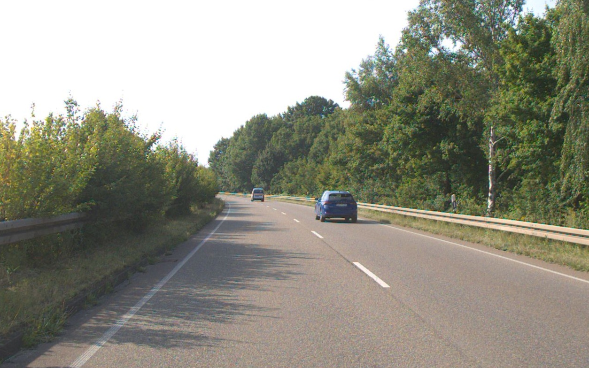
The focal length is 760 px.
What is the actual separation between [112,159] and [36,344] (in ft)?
26.0

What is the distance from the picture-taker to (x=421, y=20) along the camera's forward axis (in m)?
33.6

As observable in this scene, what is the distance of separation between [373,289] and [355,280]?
1.11 metres

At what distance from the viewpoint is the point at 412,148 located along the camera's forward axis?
39.6 metres

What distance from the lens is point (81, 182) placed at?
12.1m

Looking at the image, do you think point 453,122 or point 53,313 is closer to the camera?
point 53,313

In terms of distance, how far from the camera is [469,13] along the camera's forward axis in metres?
32.1

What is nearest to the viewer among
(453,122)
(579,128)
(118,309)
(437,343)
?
(437,343)

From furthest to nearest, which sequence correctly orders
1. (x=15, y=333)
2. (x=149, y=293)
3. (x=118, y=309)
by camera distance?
(x=149, y=293) > (x=118, y=309) > (x=15, y=333)

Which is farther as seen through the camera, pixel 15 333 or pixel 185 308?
pixel 185 308

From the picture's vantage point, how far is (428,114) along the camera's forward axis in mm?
37987

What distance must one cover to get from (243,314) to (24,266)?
146 inches

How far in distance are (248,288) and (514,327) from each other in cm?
456

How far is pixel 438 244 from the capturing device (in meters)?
21.3

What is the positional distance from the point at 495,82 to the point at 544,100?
513 centimetres

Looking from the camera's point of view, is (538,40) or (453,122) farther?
(453,122)

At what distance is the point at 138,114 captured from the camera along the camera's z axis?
2088 cm

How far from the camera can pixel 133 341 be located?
301 inches

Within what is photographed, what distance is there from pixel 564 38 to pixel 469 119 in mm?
17929

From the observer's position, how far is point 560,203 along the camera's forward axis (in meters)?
27.6

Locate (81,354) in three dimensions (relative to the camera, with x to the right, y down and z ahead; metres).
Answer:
(-1.98, 1.52, 7.04)

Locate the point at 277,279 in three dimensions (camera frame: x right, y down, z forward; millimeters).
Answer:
(-296, 1550, 12911)

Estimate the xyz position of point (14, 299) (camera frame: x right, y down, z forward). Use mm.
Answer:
(-3111, 1224, 8383)
